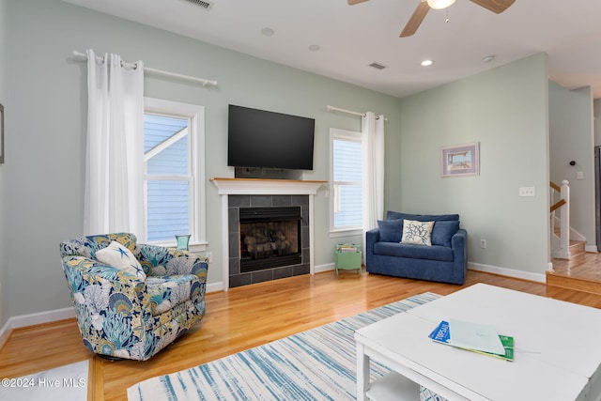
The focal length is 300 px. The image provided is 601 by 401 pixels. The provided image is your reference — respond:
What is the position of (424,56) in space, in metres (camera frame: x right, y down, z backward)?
(1.60, -1.85, -3.86)

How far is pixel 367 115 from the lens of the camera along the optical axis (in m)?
4.80

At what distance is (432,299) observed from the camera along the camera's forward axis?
3.19m

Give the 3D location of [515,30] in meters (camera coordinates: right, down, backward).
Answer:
(2.32, -1.84, -3.24)

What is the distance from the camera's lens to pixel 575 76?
461 centimetres

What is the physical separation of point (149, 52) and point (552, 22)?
4.19 m

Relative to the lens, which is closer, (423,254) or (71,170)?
(71,170)

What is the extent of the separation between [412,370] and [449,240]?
314 cm

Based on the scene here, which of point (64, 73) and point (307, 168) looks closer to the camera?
point (64, 73)

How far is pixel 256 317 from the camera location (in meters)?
2.74

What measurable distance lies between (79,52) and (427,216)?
4.47 metres

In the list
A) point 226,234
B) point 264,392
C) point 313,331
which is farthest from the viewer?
point 226,234

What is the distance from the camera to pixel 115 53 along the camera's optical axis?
117 inches

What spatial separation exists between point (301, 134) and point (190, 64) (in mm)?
1602

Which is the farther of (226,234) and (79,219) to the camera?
(226,234)

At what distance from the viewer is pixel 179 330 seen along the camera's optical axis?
87.0 inches

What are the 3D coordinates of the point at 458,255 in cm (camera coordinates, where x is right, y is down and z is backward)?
(193, 67, -365)

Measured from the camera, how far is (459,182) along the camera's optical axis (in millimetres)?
4660

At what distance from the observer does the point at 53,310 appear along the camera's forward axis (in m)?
2.71

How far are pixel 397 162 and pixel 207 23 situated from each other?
3.79 metres

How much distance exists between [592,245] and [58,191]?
7671 mm

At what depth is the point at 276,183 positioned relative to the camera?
3906 mm

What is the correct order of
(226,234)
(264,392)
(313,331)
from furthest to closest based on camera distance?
1. (226,234)
2. (313,331)
3. (264,392)
